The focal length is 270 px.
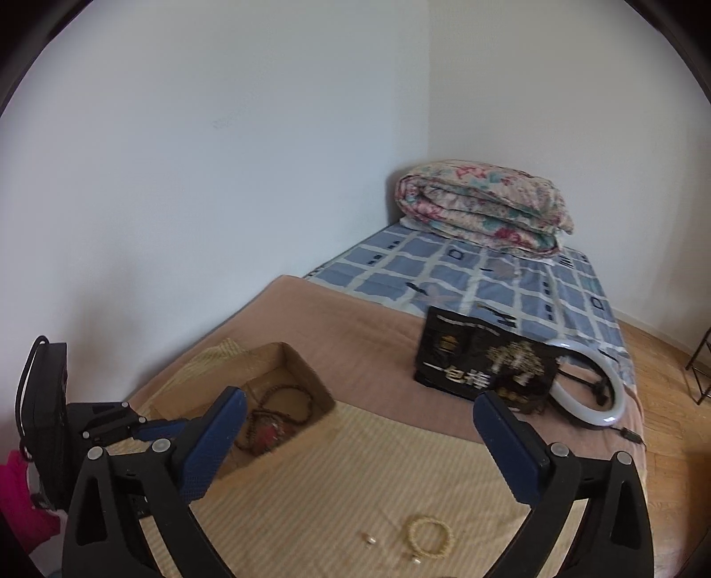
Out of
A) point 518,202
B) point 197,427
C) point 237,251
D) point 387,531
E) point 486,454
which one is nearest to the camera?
point 197,427

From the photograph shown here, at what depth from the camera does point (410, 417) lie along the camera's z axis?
1.321 ft

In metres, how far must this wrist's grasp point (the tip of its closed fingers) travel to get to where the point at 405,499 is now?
0.28

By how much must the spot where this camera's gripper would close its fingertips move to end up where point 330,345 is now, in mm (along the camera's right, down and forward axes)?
(-53, 36, 410)

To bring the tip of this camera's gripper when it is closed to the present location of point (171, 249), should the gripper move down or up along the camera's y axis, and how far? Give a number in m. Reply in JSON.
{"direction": "up", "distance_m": 0.150}

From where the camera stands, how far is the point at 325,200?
2.571ft

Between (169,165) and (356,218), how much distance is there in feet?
2.30

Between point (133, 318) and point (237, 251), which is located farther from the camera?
point (237, 251)

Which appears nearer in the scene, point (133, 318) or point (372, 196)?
point (133, 318)

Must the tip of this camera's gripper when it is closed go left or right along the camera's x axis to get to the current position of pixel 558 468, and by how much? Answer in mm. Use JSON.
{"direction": "right", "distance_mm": 57}

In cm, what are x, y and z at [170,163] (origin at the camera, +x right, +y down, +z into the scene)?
(-33.5, -26.1, 35.6)

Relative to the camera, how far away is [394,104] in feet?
2.97

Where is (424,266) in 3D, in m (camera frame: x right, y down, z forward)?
(0.218, -0.136, 0.852)

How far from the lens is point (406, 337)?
557 millimetres

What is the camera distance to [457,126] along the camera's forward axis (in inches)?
46.24

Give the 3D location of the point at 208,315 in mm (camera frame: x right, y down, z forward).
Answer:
(-337, 15, 557)

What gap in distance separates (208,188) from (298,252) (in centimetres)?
34.8

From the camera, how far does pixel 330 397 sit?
0.36 metres

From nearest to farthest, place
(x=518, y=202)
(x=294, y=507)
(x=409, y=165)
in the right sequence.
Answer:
1. (x=294, y=507)
2. (x=518, y=202)
3. (x=409, y=165)

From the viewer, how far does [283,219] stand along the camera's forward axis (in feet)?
2.18

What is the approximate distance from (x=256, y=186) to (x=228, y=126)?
164mm

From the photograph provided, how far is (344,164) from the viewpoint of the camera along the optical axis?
2.610 ft

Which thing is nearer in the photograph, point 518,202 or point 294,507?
point 294,507

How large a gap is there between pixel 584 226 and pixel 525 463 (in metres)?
1.63

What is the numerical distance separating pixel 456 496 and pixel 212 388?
40.7 centimetres

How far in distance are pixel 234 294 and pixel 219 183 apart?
26.2 cm

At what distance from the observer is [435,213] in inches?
40.95
